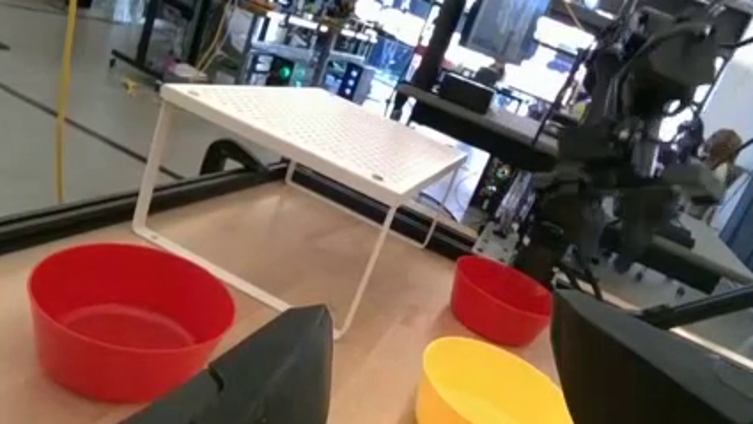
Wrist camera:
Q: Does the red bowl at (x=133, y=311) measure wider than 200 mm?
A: No.
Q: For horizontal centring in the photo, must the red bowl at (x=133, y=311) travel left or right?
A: right
